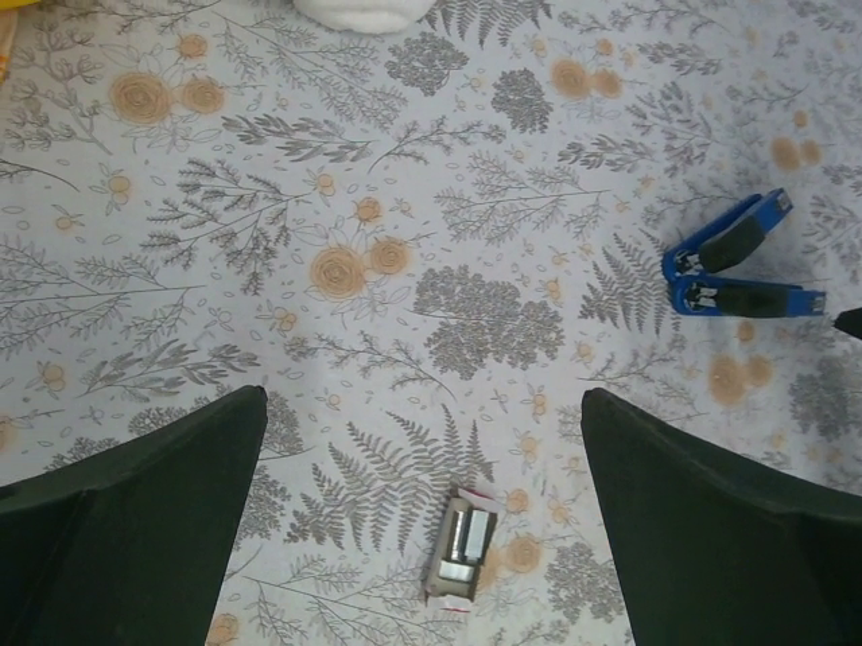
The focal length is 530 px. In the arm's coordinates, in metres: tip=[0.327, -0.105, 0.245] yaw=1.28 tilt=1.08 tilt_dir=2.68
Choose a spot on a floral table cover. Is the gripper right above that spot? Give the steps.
Floral table cover: pixel (406, 232)
Going straight down, the gripper lands at: (323, 413)
Offset right in the image ≈ 0.057 m
Offset up in the image ≈ 0.139 m
Image right, in the arm's axes = (cos(yaw), sin(yaw)) = (cos(1.28), sin(1.28)) = (0.287, 0.958)
Image up, in the arm's axes = (-sin(yaw), cos(yaw)) = (-0.958, 0.287)
Move = offset right × image right + offset up × image up = 0.057 × (0.287, 0.958) + 0.139 × (-0.958, 0.287) = (-0.117, 0.094) m
Goal = tip + move = (0.327, -0.105) + (-0.117, 0.094) = (0.210, -0.011) m
Distance to move = √((-0.117)² + 0.094²) = 0.150 m
Lined up (within 0.02 m)? 0.150 ≥ 0.02, so no
